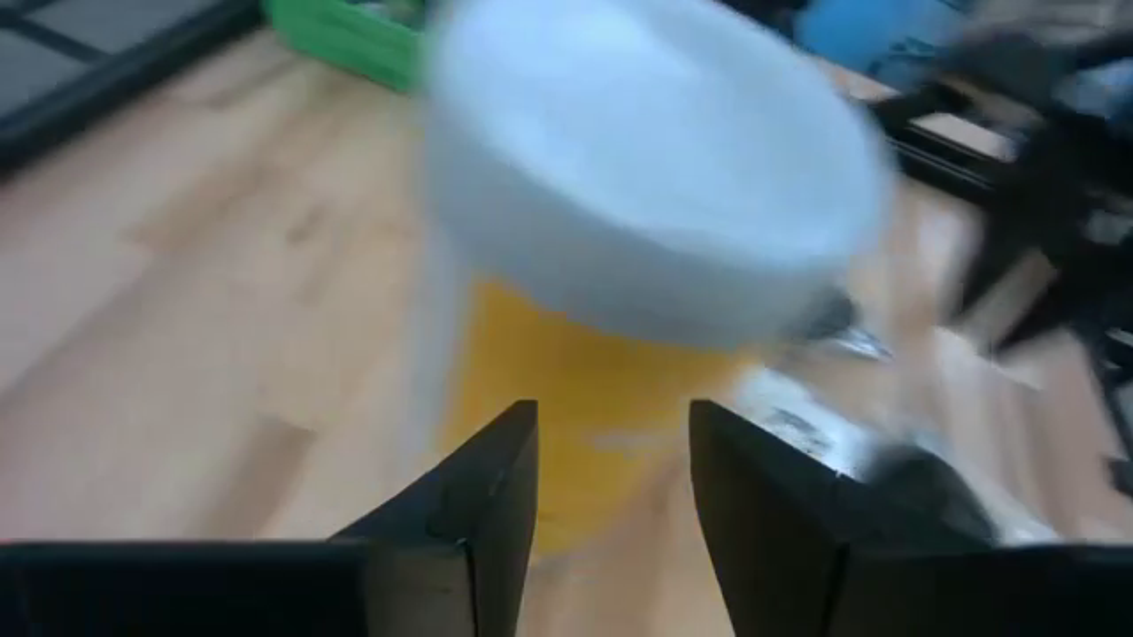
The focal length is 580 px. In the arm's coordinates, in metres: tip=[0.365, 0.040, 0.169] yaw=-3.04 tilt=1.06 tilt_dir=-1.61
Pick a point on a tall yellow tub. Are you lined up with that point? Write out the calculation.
Tall yellow tub: at (638, 197)
Where the gripper would land if it went straight down: (496, 630)
Offset right in the image ≈ -0.008 m (as if seen from straight overhead; perspective puts the point's pixel right of the landing spot)
Offset up in the image ≈ 0.021 m
Image right, in the arm's axes = (cos(yaw), sin(yaw)) = (cos(-3.04), sin(-3.04)) = (-0.995, -0.101)
Image up, in the arm's axes = (-sin(yaw), cos(yaw)) = (0.101, -0.995)
Move = offset right × image right + offset up × image up = -0.008 × (-0.995, -0.101) + 0.021 × (0.101, -0.995) = (0.010, -0.020) m
Goal = tip + move = (0.365, 0.040) + (0.010, -0.020) = (0.375, 0.020) m
Distance to move = √(0.010² + (-0.020)²) = 0.022 m
Lined up (within 0.02 m)? 0.022 ≥ 0.02, so no
